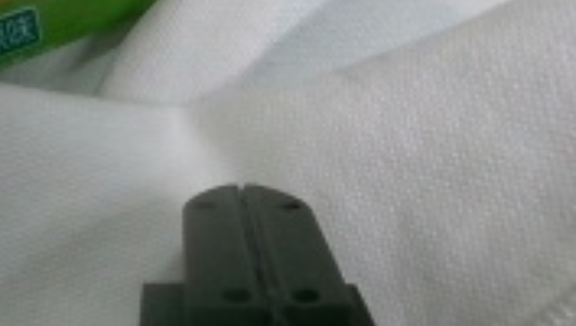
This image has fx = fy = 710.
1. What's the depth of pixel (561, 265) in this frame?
Roughly 120 millimetres
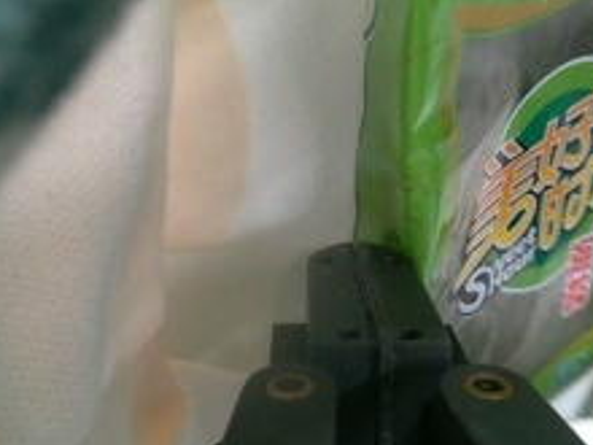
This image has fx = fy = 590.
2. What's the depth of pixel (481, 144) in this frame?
Roughly 98 millimetres
